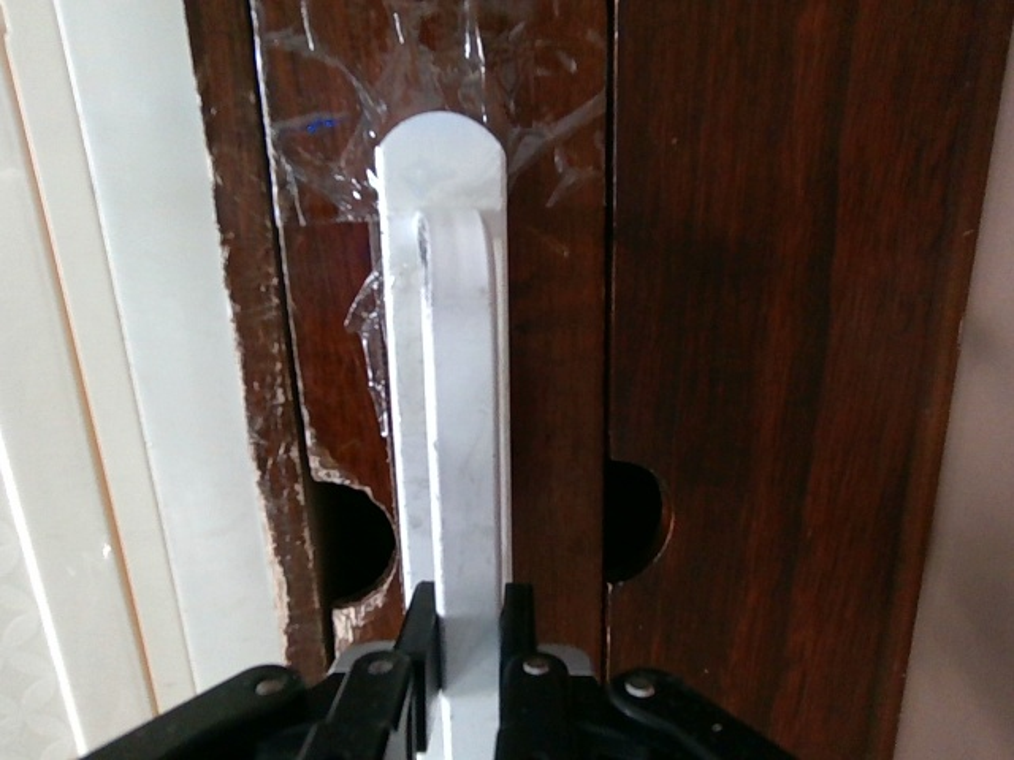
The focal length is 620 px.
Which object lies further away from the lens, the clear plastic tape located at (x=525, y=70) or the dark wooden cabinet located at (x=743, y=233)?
the dark wooden cabinet
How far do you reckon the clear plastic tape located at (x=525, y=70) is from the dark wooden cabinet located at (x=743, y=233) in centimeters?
7.4 centimeters
